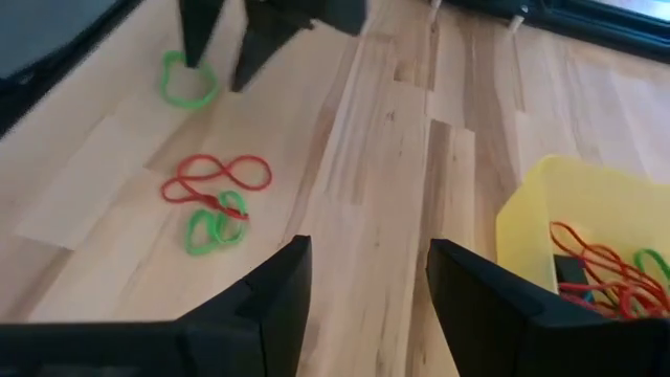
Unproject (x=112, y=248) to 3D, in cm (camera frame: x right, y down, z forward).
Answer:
(-14.7, 3.8, 21.7)

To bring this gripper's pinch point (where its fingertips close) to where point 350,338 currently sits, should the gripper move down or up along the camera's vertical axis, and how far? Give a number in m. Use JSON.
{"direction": "down", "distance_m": 0.075}

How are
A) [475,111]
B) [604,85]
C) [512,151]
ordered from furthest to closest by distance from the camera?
1. [604,85]
2. [475,111]
3. [512,151]

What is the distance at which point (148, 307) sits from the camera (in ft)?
0.664

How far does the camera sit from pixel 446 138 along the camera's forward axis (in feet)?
1.036

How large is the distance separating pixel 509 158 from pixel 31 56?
1.401 feet

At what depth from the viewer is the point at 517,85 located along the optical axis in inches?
14.87

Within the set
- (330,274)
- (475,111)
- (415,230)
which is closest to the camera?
(330,274)

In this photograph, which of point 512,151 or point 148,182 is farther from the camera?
point 512,151

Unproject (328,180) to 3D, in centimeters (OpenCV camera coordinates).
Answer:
(-1.1, -0.7, 27.1)

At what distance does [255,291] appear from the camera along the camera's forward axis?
68 mm

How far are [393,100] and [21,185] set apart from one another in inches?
11.78

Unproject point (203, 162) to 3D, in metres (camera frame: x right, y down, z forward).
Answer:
(-0.106, -0.020, 0.261)

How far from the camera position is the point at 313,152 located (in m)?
0.283

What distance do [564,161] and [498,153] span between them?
86 millimetres

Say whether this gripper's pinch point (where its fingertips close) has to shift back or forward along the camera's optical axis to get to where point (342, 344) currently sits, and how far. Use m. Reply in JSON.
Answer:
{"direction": "forward", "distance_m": 0.100}

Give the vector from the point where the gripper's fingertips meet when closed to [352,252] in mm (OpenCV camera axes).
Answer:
(-3, 27, 133)

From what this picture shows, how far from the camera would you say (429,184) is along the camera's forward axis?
285mm

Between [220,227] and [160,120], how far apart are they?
4.36 inches

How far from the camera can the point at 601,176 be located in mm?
240

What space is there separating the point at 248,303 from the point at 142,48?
0.339 metres

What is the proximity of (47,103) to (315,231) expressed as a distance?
0.778ft

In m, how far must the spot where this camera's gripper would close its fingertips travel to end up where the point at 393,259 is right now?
0.142

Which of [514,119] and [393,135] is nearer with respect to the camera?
[393,135]

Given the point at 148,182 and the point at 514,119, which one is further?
the point at 514,119

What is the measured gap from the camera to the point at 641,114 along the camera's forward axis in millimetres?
387

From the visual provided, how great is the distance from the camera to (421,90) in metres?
0.346
